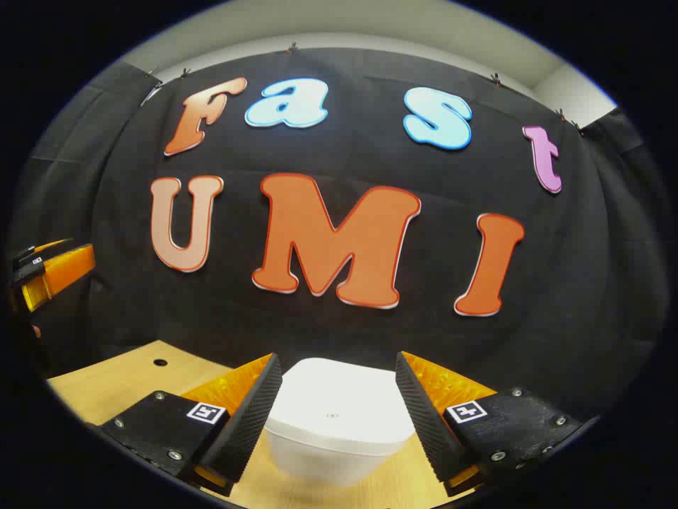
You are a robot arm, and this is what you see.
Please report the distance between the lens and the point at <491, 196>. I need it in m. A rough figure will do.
0.47 metres.
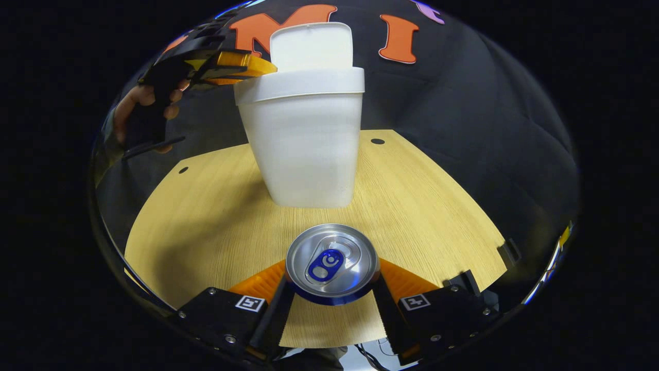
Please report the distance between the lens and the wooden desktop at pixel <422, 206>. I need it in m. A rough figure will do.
0.31 metres.
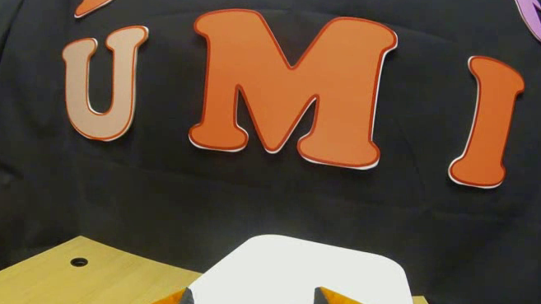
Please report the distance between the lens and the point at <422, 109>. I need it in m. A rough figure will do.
0.41 metres.
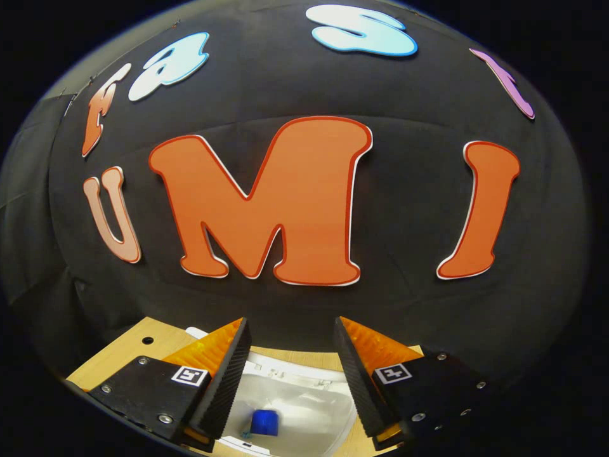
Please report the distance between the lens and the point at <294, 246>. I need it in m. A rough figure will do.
0.30 metres.
